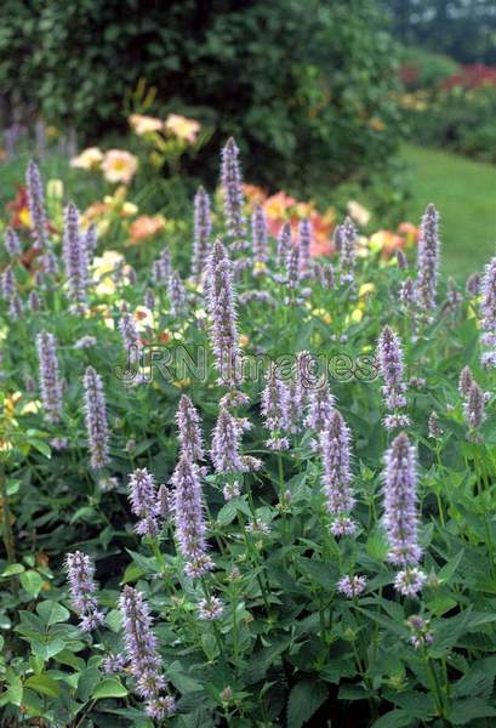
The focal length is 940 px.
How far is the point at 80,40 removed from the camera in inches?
256

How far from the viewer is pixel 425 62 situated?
74.4ft

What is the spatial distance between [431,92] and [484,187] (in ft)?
23.8

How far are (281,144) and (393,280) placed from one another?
11.7 feet

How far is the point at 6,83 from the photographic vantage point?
796 centimetres

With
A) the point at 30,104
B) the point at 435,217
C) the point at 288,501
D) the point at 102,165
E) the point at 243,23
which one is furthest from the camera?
the point at 30,104

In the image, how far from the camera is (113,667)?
6.61 feet

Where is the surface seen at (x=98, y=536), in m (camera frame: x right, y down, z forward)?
(-0.45, 0.52, 2.84)

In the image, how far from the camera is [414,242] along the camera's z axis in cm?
504

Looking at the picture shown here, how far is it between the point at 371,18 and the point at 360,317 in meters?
5.25

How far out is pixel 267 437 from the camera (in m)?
2.40

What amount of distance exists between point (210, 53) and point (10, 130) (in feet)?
13.8

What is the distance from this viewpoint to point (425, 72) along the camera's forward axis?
2153 centimetres

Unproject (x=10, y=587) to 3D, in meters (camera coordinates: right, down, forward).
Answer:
(-0.71, 0.67, 2.81)

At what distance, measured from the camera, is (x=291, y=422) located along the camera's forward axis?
205 cm

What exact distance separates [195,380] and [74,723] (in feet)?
3.22

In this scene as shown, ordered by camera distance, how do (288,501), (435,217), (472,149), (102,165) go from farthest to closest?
(472,149) → (102,165) → (435,217) → (288,501)

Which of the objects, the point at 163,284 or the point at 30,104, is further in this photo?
the point at 30,104

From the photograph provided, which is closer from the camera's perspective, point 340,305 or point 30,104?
point 340,305

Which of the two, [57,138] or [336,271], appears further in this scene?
[57,138]

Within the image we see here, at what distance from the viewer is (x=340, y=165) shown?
7.26 m

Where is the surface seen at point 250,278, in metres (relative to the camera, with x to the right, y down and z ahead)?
(0.01, -0.32, 3.58)

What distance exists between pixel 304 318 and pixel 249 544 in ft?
4.01
